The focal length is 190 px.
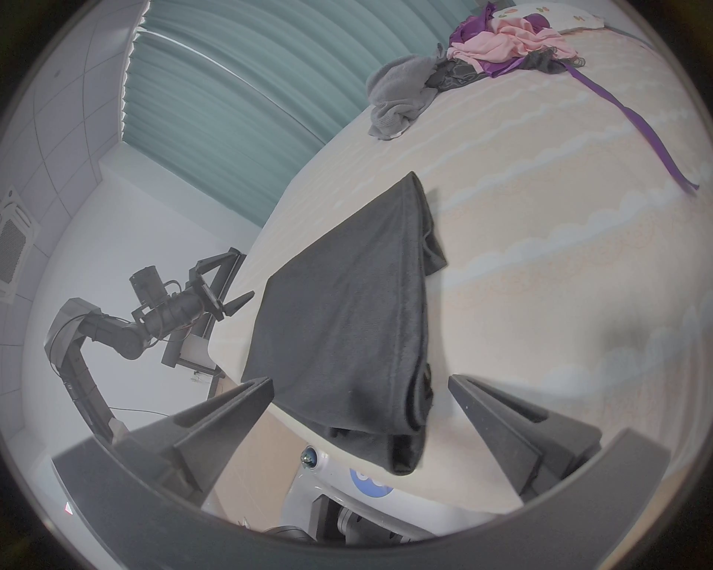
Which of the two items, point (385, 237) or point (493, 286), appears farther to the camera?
point (385, 237)

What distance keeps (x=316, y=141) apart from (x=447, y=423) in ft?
6.315

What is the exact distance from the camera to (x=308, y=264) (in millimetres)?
238

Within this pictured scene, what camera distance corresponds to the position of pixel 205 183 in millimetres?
1864

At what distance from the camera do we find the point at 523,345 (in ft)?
0.238

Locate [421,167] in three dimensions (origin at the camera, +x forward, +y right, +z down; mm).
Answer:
(205, 80, -143)

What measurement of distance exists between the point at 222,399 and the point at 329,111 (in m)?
1.794

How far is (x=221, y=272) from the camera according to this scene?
2.082 metres

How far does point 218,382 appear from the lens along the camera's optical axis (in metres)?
2.105

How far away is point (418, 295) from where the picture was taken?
4.58 inches

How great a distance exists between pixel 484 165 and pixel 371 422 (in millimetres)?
220

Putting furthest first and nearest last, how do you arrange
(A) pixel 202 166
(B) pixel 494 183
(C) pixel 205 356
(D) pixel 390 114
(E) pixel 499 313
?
(C) pixel 205 356
(A) pixel 202 166
(D) pixel 390 114
(B) pixel 494 183
(E) pixel 499 313

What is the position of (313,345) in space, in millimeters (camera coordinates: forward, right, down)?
(161, -37, 52)

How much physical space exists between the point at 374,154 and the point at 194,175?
2711mm

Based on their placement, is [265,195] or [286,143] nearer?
[286,143]

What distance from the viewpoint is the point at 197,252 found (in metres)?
2.025

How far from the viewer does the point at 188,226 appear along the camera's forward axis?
1877mm

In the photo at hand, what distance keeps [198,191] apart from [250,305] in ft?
8.642

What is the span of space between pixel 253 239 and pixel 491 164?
282.0 centimetres

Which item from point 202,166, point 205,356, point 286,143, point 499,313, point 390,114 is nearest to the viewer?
point 499,313

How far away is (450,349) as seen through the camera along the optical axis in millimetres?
99

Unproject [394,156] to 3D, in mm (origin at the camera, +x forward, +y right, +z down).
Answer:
(271, 63, -207)

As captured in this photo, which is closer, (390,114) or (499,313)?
(499,313)
